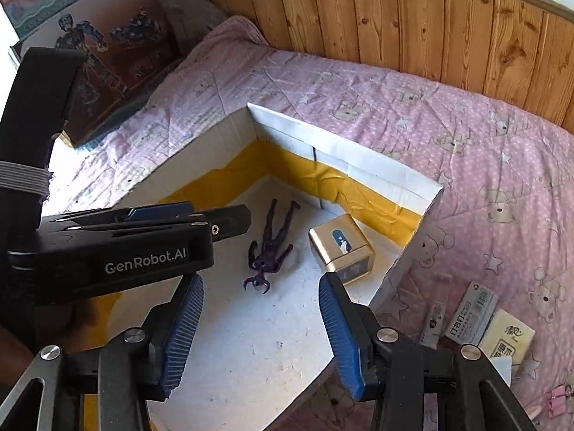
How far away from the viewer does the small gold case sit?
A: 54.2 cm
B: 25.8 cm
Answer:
B
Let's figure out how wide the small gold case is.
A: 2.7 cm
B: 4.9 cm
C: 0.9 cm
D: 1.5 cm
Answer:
B
